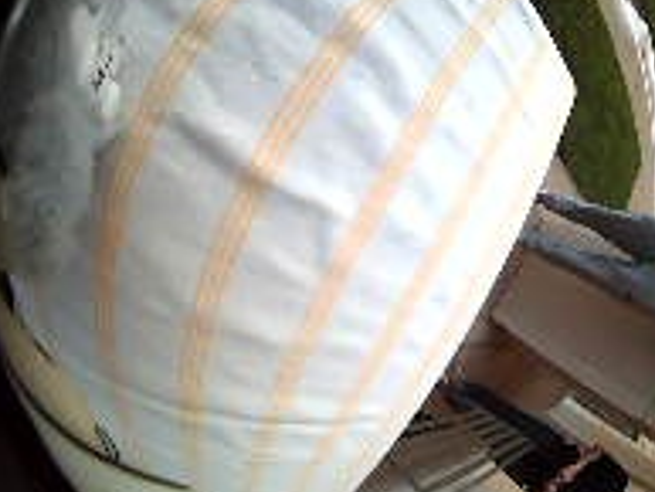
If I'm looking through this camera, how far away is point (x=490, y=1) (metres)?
Estimated at 0.099 metres.
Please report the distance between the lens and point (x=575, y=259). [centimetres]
Close to 77.6 centimetres.
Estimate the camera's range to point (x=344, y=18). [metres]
About 0.101 metres.
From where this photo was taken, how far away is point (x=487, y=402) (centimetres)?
It's about 147.8 centimetres away.
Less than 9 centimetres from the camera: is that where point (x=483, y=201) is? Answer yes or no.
No.
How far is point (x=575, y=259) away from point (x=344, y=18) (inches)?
Best guess: 50.0 inches.
